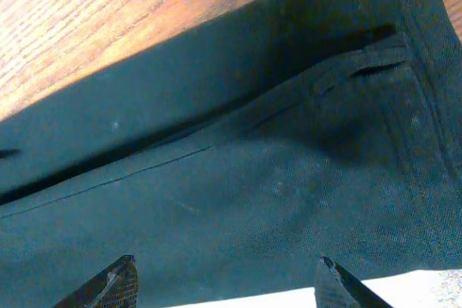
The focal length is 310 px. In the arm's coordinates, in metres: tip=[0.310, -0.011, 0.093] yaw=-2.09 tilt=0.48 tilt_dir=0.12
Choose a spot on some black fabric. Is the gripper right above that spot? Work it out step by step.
Black fabric: pixel (205, 162)
Where the gripper would land: (274, 217)
Offset right in the picture ≈ -0.045 m
Offset up in the picture ≈ 0.034 m
Picture right, in the arm's axes = (cos(yaw), sin(yaw)) = (cos(-2.09), sin(-2.09)) = (-0.496, -0.868)
Picture up, in the arm's axes = (-sin(yaw), cos(yaw)) = (0.868, -0.496)
Move = offset right × picture right + offset up × picture up = -0.045 × (-0.496, -0.868) + 0.034 × (0.868, -0.496) = (0.052, 0.022) m
Target = tip + move = (0.310, -0.011) + (0.052, 0.022) = (0.362, 0.011) m
Distance to move = √(0.052² + 0.022²) = 0.056 m
Lined up (within 0.02 m)? 0.056 ≥ 0.02, so no
